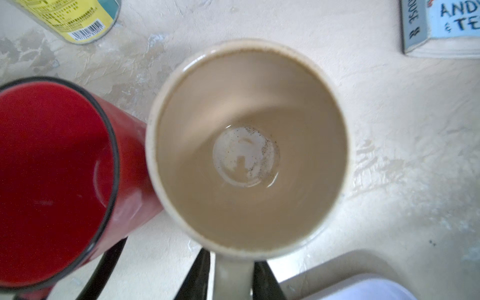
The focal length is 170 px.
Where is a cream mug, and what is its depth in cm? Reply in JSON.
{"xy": [249, 146], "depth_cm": 14.5}
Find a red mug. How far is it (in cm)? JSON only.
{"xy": [77, 194], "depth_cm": 14.0}
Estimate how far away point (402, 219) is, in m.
0.142
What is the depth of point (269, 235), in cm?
7.1
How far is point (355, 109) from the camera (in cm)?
15.5
